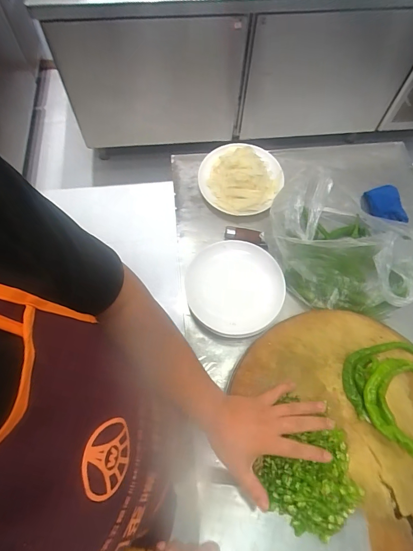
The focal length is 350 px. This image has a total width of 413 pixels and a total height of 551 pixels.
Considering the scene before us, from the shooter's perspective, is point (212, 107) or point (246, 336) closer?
point (246, 336)

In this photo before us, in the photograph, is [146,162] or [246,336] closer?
[246,336]

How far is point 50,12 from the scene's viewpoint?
1.199 m

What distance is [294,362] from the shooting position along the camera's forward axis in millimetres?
582

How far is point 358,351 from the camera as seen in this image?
584mm

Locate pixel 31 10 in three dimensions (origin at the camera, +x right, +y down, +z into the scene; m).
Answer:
(-0.618, -0.936, 1.227)

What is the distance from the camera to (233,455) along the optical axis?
1.537 feet

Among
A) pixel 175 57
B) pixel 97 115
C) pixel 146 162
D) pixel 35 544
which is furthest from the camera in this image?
pixel 146 162

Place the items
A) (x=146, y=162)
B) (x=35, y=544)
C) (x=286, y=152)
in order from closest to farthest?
(x=35, y=544), (x=286, y=152), (x=146, y=162)

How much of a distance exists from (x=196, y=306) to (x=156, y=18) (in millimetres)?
1095

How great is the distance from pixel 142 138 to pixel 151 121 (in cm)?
9.4

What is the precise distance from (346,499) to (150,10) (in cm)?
145.2

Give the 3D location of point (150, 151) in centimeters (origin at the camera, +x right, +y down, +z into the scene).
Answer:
(-30.0, -66.8, 186.8)

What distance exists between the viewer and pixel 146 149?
1885 millimetres

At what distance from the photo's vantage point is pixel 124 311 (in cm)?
39.8

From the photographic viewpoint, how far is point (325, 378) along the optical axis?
57.3 cm

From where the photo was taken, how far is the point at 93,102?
61.35 inches

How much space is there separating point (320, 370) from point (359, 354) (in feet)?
0.235

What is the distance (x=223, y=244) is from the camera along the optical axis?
28.55 inches

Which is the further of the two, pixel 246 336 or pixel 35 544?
pixel 246 336

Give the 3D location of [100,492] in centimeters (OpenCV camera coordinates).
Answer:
(-9.6, 19.5, 31.3)

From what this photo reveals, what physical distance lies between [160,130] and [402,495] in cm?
165.3

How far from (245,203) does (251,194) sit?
2.4 cm
